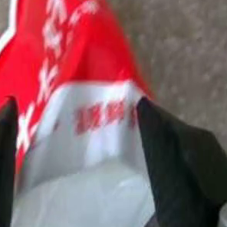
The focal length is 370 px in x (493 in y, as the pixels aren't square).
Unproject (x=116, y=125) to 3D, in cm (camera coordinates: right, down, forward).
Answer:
(0.1, 0.3, 14.0)

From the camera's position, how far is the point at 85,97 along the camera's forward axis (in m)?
0.137

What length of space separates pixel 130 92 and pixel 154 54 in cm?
5.5

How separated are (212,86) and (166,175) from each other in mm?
76

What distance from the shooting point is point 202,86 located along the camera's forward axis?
0.182 meters

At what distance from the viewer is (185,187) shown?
10.3cm

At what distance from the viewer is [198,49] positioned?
0.184 meters

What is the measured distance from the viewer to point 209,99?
18.1cm

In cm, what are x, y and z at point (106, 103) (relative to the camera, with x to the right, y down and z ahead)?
(-0.3, -0.3, 13.9)

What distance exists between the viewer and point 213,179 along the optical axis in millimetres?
97

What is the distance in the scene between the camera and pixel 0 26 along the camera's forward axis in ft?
0.729

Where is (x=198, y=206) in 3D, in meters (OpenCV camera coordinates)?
(0.020, 0.017, 0.096)

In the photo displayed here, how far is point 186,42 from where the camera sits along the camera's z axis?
18.6 cm

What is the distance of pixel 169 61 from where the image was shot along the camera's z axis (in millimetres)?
188

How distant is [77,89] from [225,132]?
7.6 cm
